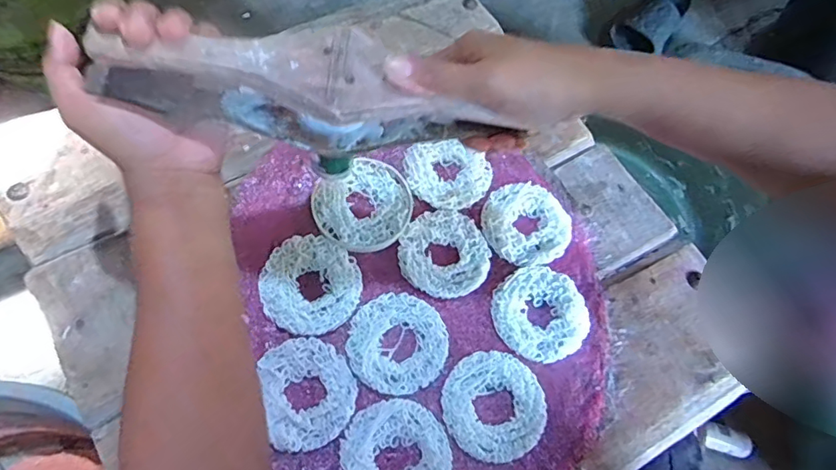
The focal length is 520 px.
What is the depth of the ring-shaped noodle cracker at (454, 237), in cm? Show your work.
Endpoints: (397, 254), (492, 254)
Physical span ≈ 8.3 cm
Span in the image = 492 − 397 = 95 px
Depth = focal length × physical span ÷ span in the image = 520 × 8.3 ÷ 95 = 45.4 cm
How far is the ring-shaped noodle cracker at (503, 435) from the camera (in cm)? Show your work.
Endpoints: (494, 351), (494, 463)
Physical span ≈ 8.8 cm
Span in the image = 463 − 351 = 112 px
Depth = focal length × physical span ÷ span in the image = 520 × 8.8 ÷ 112 = 40.9 cm
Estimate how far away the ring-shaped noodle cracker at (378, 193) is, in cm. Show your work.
Endpoints: (310, 205), (413, 205)
Physical span ≈ 9.1 cm
Span in the image = 413 − 310 = 103 px
Depth = focal length × physical span ÷ span in the image = 520 × 9.1 ÷ 103 = 45.9 cm
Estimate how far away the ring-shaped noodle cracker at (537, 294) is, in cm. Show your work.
Endpoints: (491, 314), (589, 314)
Physical span ≈ 8.4 cm
Span in the image = 589 − 491 = 98 px
Depth = focal length × physical span ÷ span in the image = 520 × 8.4 ÷ 98 = 44.6 cm
